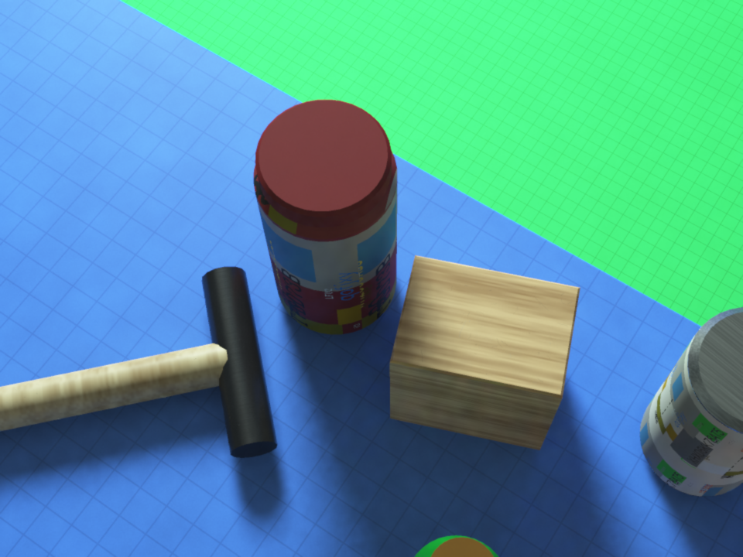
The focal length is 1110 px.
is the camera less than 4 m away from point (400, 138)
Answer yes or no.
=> Yes
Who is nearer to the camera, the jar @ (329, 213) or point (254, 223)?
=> jar @ (329, 213)
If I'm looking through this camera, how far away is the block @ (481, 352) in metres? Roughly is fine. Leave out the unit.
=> 0.56
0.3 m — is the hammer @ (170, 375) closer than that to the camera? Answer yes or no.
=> No
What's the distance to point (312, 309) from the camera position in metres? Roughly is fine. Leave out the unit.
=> 0.63
